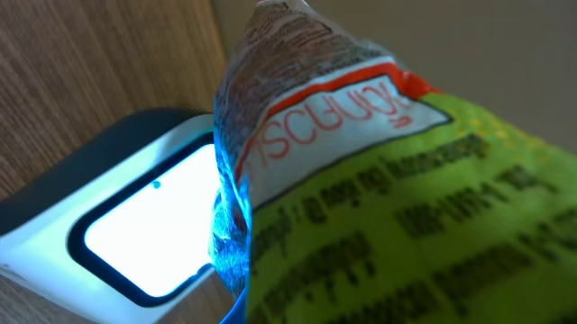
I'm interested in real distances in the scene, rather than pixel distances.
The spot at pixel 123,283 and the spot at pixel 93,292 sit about 0.5 inches from each other.
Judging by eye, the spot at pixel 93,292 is 5.1 inches from the camera.
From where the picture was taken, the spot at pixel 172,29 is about 8.3 inches away.
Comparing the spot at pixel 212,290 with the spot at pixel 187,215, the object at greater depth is the spot at pixel 212,290.
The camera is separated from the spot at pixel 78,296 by 5.0 inches.
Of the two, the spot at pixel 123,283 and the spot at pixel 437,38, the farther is the spot at pixel 437,38.
